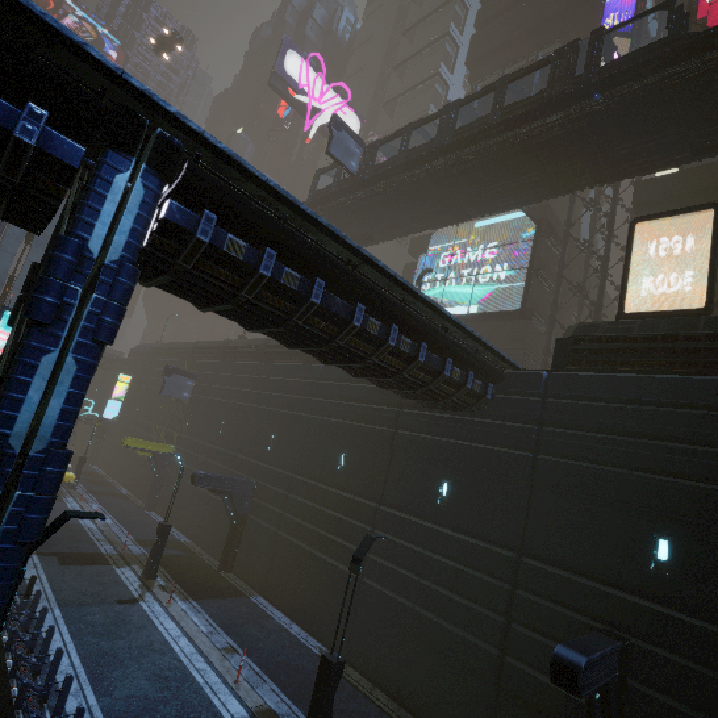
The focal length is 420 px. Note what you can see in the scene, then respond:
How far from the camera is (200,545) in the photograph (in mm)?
25804

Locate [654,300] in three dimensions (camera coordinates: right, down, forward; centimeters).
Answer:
(1614, -316, 2319)

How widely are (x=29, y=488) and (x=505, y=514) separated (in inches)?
501

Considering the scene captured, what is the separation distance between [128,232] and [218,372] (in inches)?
1017

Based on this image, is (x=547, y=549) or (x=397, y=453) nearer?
(x=547, y=549)

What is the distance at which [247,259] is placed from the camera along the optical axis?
827 cm

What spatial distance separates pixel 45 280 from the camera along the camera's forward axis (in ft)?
19.8

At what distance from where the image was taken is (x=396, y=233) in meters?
29.9

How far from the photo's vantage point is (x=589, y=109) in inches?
695

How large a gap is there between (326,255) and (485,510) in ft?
33.5

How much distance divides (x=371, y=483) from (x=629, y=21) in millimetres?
21621

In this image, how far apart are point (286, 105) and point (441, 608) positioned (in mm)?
81768

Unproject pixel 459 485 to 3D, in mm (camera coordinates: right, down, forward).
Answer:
(3652, 4631, 15158)

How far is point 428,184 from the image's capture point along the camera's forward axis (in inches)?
949

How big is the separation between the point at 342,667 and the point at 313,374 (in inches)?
568

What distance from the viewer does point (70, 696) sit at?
34.5 ft

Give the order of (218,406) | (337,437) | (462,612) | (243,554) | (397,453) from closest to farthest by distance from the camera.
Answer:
1. (462,612)
2. (397,453)
3. (337,437)
4. (243,554)
5. (218,406)

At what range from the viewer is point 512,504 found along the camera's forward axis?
44.8 feet

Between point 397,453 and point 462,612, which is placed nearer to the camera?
point 462,612

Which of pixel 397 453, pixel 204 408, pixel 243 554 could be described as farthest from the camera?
pixel 204 408

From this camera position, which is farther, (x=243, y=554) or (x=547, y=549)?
(x=243, y=554)

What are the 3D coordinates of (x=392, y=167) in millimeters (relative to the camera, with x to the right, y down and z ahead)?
(1933, -11020, 24708)

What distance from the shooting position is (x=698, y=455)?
35.1 ft
